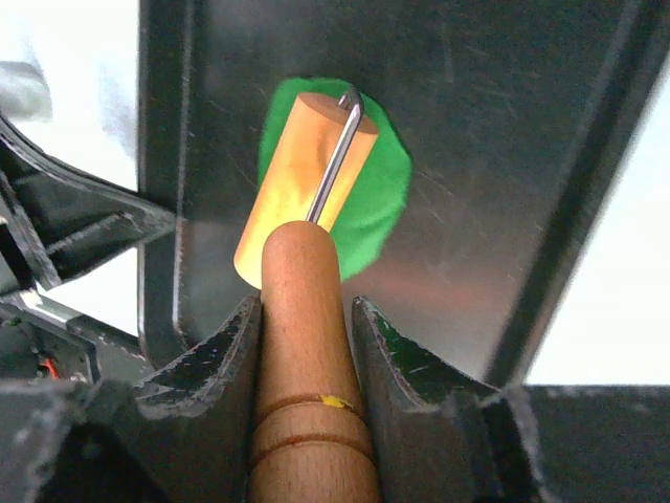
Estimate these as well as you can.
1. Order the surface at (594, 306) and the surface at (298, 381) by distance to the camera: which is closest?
the surface at (298, 381)
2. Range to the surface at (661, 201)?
~17.5 cm
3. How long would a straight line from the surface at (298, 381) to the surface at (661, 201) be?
~15.7 cm
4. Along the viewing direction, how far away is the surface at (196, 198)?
~28.0 cm
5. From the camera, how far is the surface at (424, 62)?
~19.6 cm
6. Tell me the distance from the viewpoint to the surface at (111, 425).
~4.0 cm
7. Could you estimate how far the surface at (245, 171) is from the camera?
~25.7 cm
